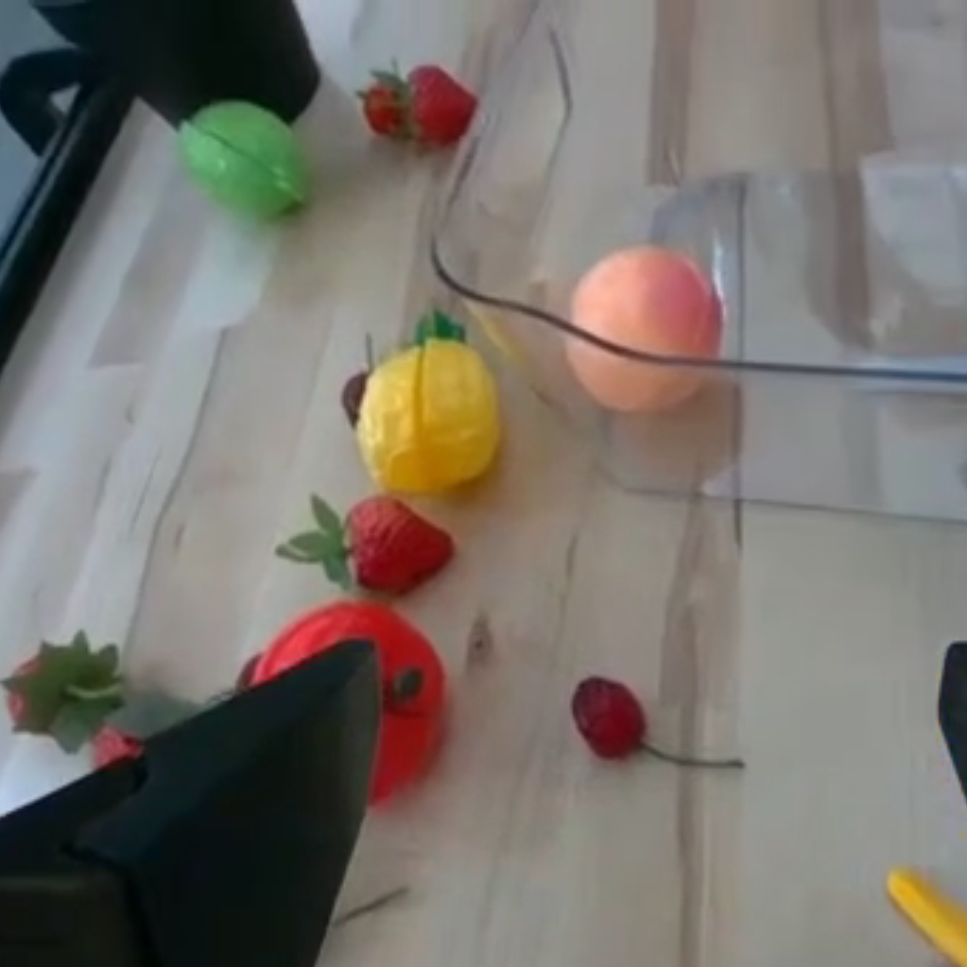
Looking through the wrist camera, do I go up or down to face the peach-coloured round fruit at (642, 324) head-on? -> up
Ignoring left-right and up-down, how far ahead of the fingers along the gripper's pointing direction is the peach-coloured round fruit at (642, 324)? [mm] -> 193 millimeters
